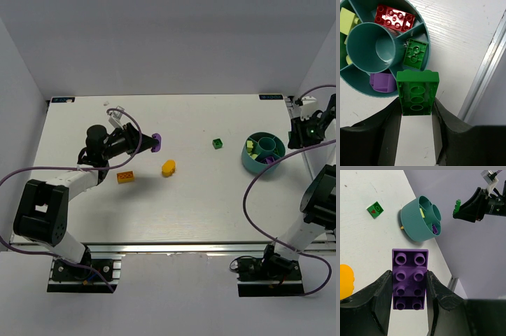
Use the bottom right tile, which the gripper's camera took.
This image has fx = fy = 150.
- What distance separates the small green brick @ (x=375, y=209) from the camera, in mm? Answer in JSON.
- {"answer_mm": 403}
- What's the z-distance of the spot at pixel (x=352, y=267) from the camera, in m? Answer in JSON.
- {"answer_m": 0.313}
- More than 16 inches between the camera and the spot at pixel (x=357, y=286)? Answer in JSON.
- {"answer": false}
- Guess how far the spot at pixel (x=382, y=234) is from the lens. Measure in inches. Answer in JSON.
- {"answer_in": 16.9}
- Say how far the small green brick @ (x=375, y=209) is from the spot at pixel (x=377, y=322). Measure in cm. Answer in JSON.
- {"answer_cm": 37.0}
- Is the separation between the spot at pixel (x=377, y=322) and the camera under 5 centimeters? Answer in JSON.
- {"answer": false}
